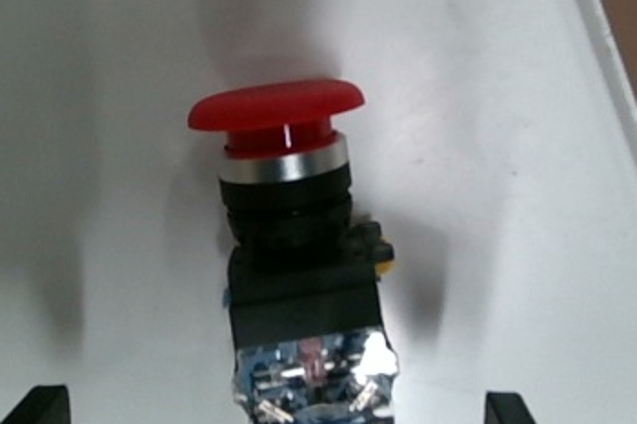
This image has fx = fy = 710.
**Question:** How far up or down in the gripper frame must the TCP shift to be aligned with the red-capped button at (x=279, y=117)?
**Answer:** up: 6.8 cm

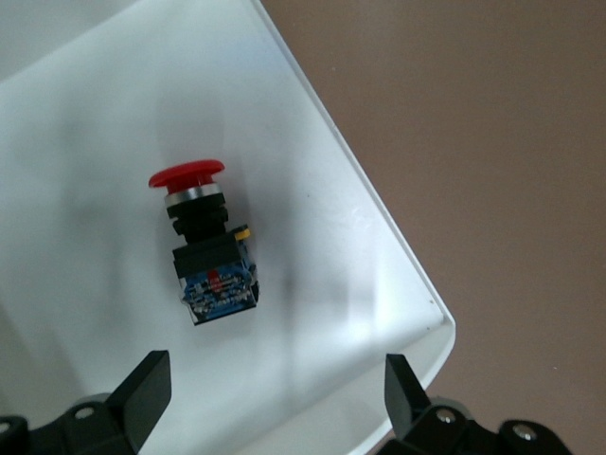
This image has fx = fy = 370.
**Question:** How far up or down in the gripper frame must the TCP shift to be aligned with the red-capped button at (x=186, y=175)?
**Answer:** up: 8.4 cm

